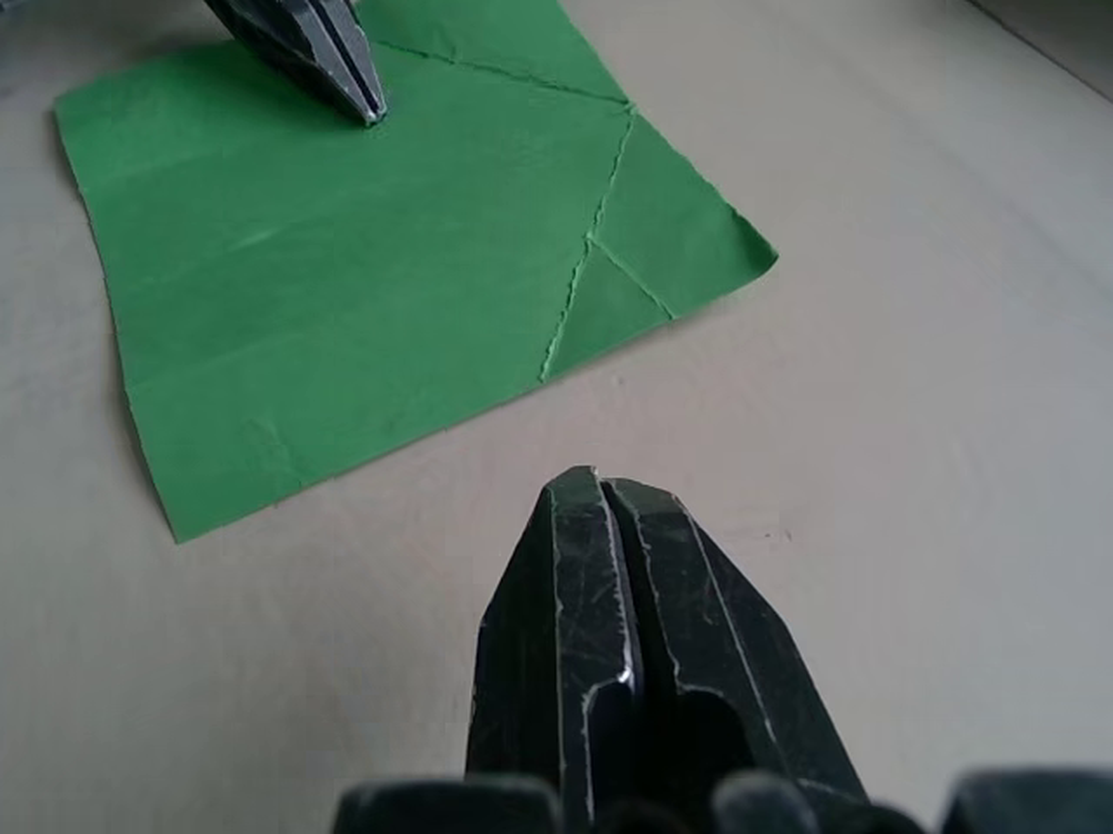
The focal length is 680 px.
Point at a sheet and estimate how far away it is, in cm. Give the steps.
Position in the image: (350, 261)
Endpoints: (113, 323), (628, 98)
Size in the image = √((628 - 113)² + (323 - 98)²) = 562 px
True size ≈ 14.6 cm
Depth = focal length × true size / size in the image = 680 × 14.6 / 562 = 17.7 cm
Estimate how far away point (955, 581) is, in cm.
12.9
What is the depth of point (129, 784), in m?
0.11
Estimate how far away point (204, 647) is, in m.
0.12
